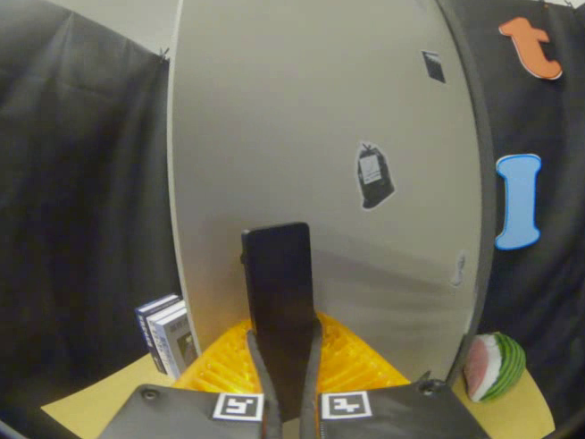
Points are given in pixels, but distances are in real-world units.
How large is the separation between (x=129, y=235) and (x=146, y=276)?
0.585ft

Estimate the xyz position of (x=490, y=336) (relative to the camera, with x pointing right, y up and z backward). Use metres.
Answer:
(0.555, -0.395, -0.625)

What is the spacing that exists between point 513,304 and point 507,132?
0.64 m

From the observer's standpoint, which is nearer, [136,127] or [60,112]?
[60,112]

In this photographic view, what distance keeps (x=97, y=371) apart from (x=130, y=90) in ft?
3.62

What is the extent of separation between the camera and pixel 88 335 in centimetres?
67.4

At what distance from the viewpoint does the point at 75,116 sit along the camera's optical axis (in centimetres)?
63.7

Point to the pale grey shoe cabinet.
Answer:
(320, 113)

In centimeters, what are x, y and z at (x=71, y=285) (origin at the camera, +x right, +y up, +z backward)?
(-63.7, -23.7, -65.5)

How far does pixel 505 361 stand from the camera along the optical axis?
500mm

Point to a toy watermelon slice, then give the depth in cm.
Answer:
[495, 367], 49.9 cm

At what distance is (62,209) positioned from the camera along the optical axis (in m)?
0.64

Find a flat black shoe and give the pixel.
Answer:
(277, 274)

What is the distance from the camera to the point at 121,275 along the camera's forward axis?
825 millimetres

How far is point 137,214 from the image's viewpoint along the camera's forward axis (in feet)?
2.94

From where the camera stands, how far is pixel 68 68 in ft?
1.82

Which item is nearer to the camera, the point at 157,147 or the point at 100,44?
the point at 100,44

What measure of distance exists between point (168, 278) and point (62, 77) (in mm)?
872

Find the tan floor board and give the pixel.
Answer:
(97,408)

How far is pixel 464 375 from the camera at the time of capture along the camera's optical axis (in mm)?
583
